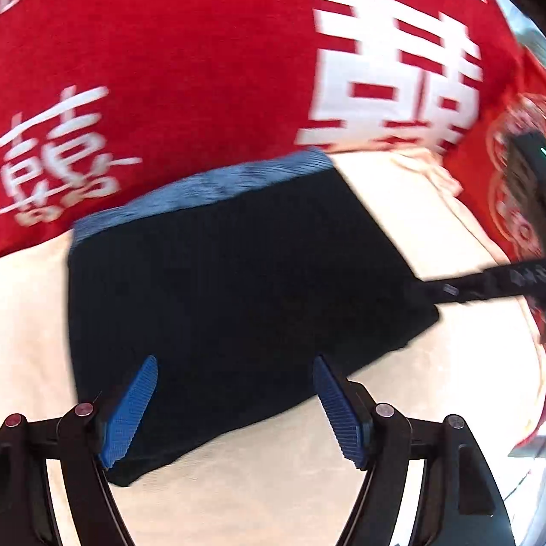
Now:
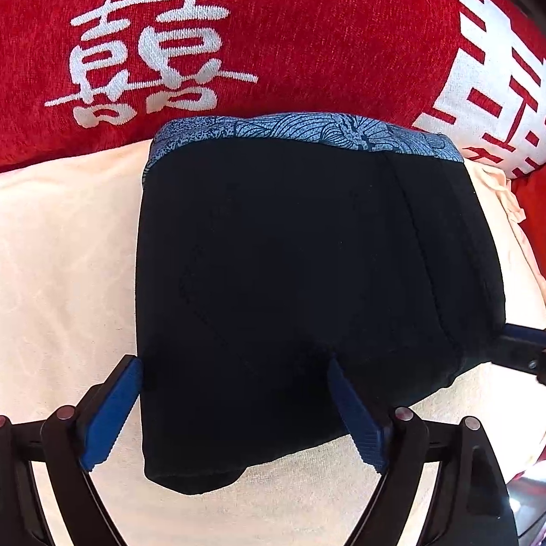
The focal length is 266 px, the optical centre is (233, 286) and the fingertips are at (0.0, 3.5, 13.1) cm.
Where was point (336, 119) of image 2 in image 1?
[191, 183]
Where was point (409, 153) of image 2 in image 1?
[264, 186]
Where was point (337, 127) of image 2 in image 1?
[192, 190]
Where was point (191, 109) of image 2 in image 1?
[101, 195]
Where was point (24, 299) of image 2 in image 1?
[12, 366]
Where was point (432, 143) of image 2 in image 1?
[294, 169]
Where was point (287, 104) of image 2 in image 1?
[172, 171]
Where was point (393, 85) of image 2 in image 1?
[261, 118]
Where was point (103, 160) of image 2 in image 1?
[49, 249]
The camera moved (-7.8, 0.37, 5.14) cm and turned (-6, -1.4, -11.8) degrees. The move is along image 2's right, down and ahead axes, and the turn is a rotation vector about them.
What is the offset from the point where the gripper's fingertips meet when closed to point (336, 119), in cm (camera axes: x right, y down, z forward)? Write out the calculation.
Same point in image 1: (191, 183)
Lens distortion: too large to triangulate
Estimated depth ~ 14.1 cm
Right of the camera ~ 6.8 cm
Down from the camera ~ -11.1 cm
Offset = (right, down, depth) - fingertips = (6.8, -11.1, 14.1) - (0.0, 3.5, 13.1) = (6.8, -14.6, 1.0) cm
Between the fingers? no
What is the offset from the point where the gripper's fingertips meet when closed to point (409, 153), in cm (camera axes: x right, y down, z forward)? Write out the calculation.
Same point in image 1: (264, 186)
Lens distortion: too large to triangulate
Estimated depth ~ 14.4 cm
Right of the camera ~ 12.8 cm
Down from the camera ~ -9.8 cm
Offset = (right, down, depth) - fingertips = (12.8, -9.8, 14.4) - (0.0, 3.5, 13.1) = (12.8, -13.3, 1.3) cm
Between the fingers? no
